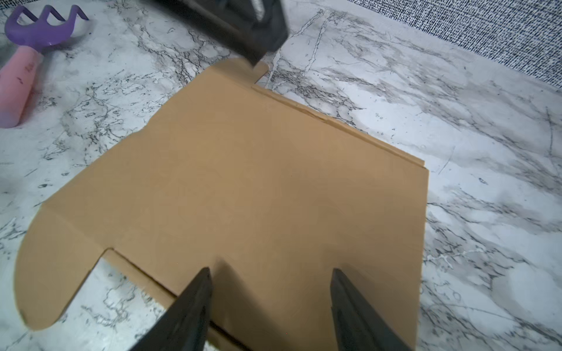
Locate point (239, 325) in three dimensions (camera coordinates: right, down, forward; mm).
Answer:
(-15, 66, 88)

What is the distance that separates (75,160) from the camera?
183 mm

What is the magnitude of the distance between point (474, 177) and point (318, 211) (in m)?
0.210

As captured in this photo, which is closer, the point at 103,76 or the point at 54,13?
the point at 103,76

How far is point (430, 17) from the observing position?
0.391 m

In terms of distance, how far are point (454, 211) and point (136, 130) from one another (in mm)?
325

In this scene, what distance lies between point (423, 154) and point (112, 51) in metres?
0.415

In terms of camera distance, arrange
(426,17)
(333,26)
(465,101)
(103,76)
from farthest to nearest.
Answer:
(426,17) → (333,26) → (465,101) → (103,76)

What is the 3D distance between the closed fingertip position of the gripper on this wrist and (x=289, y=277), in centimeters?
1.0

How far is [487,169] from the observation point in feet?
0.712

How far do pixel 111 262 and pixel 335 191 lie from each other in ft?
0.421

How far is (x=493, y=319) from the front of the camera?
146mm

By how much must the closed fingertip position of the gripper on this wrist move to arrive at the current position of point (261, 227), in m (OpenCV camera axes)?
(-0.006, -0.019, 0.018)

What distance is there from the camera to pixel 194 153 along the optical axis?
0.134 meters

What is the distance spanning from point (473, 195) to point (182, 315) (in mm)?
269

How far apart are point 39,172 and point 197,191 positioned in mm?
168

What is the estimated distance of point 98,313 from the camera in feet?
0.422

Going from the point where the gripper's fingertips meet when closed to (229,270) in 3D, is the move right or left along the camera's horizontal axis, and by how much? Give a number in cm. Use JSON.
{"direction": "left", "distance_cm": 2.1}

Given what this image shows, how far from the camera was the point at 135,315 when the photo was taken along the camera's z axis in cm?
13.0

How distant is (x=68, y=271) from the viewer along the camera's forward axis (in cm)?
9.6

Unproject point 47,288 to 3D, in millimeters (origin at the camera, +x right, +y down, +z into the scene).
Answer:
(-106, 54, 93)

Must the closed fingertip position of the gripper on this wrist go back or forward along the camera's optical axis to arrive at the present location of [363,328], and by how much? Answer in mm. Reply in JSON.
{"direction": "back", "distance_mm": 31}

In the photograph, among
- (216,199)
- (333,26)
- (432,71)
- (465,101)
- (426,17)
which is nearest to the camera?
(216,199)

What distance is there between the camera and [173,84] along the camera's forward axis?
0.246m

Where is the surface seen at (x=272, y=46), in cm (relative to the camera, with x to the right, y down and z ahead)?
(0.0, -6.0, 10.5)

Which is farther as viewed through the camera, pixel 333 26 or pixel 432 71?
pixel 333 26

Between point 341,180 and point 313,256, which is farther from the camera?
point 341,180
